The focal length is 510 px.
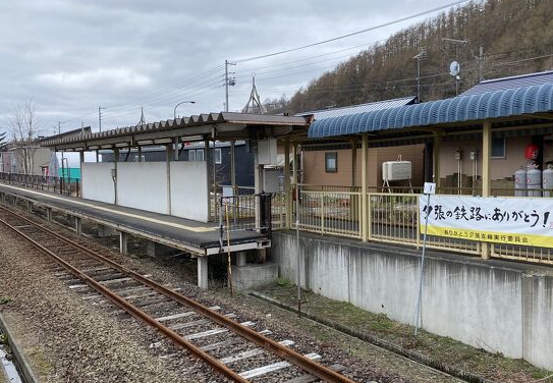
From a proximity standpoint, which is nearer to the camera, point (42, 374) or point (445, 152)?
point (42, 374)

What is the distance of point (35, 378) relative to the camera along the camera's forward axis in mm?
6255

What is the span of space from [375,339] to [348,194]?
357cm

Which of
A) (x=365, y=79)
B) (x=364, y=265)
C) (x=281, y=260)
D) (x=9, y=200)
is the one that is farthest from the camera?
(x=365, y=79)

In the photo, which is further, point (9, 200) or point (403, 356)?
point (9, 200)

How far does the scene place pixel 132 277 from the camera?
37.3ft

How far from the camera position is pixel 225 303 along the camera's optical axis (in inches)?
373

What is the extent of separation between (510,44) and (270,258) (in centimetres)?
3542

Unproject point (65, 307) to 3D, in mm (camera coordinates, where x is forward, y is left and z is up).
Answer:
(9077, 3841, -2106)

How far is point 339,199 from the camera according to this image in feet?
37.5

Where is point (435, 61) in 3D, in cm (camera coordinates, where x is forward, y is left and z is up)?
(4781, -1479, 1210)

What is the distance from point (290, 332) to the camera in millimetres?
7780

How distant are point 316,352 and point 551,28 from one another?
3841 cm

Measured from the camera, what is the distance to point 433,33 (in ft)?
162

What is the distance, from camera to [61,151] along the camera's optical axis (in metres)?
27.5

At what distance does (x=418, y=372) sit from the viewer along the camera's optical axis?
22.2ft

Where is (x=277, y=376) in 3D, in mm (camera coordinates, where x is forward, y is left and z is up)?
(6147, -12, -2258)

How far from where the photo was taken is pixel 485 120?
8.11 m

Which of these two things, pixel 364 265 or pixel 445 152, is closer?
pixel 364 265

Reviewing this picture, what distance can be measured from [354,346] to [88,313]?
4.58 m

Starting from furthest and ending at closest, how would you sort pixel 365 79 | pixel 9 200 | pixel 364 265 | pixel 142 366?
pixel 365 79 > pixel 9 200 > pixel 364 265 > pixel 142 366

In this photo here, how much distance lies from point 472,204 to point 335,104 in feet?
163

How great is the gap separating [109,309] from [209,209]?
5592mm
